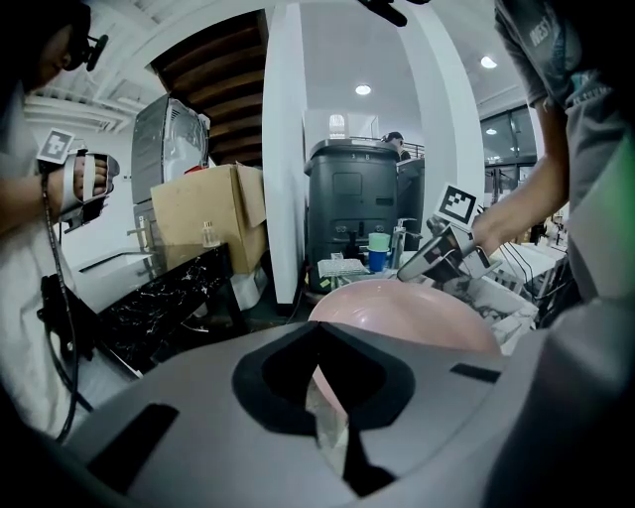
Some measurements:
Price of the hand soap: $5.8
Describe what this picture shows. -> A wide-angle gripper view of a bright room with a pink rounded object in front, a dark bin and a cardboard box behind it, and people on both sides wearing or holding devices with square markers.
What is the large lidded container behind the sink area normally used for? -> holding rubbish
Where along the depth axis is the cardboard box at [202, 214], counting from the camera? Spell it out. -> Fifty-three centimetres
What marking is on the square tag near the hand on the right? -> It has a blocky black and white pattern, like a printed code.
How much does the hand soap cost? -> $5.8
